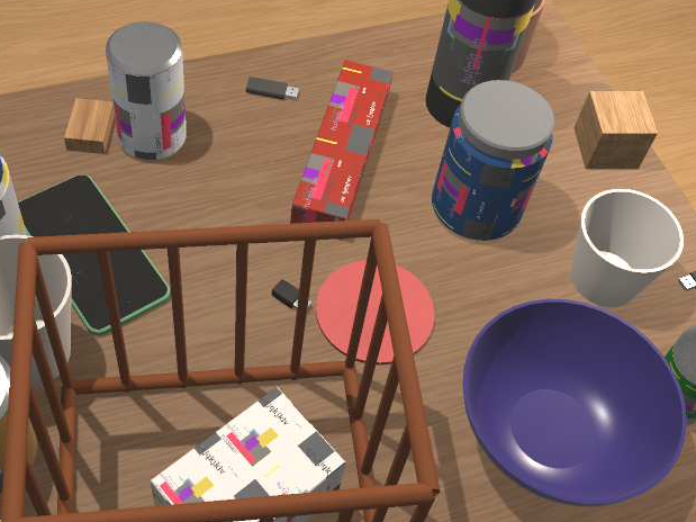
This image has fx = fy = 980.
**i need the depth for the phone at 95,215
Give it in mm.**
874

**i need the depth for the spot at pixel 423,133
Give it in mm.**
980

**i need the depth for the box at 250,468
Give it in mm.**
696

**i need the depth for the spot at pixel 210,386
Give it in mm.**
802

**i need the depth for the block at 89,126
Give it in mm.**
917

**i need the depth for the spot at pixel 594,145
Give it in mm.**
950

**How far does the spot at pixel 674,149 lie from the point of view of this shot? Give it in mm.**
1908

**Guess how far the spot at pixel 308,27 is from the lens. Give it in mm.**
1998

